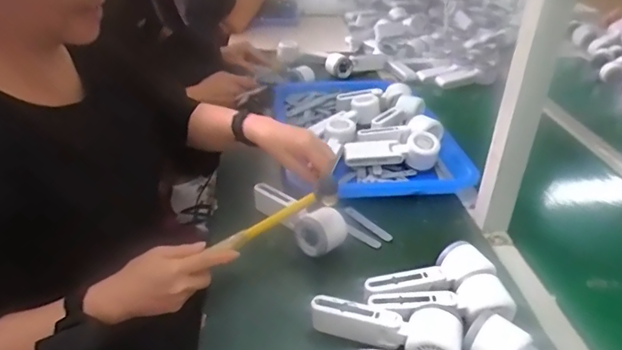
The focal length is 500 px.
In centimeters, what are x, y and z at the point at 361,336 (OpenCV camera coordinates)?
(5.5, 17.9, 55.1)

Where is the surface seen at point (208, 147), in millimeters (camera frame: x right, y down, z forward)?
(-179, -48, 871)

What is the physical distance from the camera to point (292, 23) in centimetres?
166.5

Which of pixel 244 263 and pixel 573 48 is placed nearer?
pixel 244 263

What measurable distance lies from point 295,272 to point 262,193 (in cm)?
14.4

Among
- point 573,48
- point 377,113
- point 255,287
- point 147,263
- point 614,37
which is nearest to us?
point 147,263

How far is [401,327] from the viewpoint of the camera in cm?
54.3

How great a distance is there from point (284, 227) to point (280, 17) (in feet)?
3.562

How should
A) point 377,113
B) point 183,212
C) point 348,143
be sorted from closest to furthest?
point 348,143 → point 377,113 → point 183,212

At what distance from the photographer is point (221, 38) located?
1418 millimetres

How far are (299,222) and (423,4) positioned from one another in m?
1.243

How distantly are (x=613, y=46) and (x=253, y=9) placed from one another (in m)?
1.061

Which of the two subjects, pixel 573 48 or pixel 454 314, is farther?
pixel 573 48

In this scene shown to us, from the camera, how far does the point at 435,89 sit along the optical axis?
49.44 inches

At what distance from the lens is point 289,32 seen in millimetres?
1662

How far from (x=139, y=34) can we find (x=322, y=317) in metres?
0.754

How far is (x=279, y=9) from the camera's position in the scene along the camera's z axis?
1587mm

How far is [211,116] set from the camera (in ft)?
2.755

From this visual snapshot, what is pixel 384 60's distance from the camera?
132.5 cm

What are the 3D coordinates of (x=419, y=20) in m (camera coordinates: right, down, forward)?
(0.332, -0.475, 1.528)

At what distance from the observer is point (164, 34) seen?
3.910 feet

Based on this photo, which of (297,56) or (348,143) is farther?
(297,56)

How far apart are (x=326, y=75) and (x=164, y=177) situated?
47.6 centimetres
